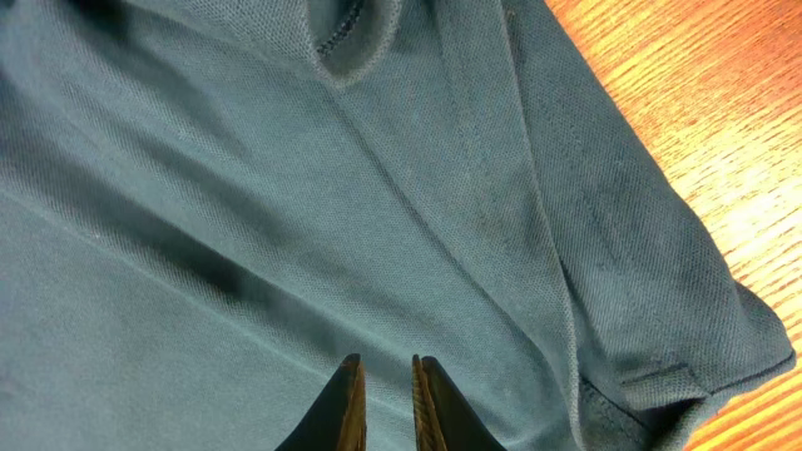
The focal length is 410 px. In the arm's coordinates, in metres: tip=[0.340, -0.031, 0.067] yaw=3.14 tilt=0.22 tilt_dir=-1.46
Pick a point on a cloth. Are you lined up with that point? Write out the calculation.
Cloth: pixel (321, 179)
Where the gripper would land: (402, 270)
Error right in the image ≈ -0.033 m
Error up in the image ≈ 0.037 m
Image right, in the arm's axes = (cos(yaw), sin(yaw)) = (cos(3.14), sin(3.14)) = (-1.000, 0.002)
Image up, in the arm's axes = (-sin(yaw), cos(yaw)) = (-0.002, -1.000)
Move = error right × image right + error up × image up = -0.033 × (-1.000, 0.002) + 0.037 × (-0.002, -1.000) = (0.033, -0.037) m
New position = tip + move = (0.340, -0.031) + (0.033, -0.037) = (0.373, -0.068) m
Length of the move = √(0.033² + (-0.037)²) = 0.050 m
Lined up (within 0.02 m)? 0.050 ≥ 0.02, so no
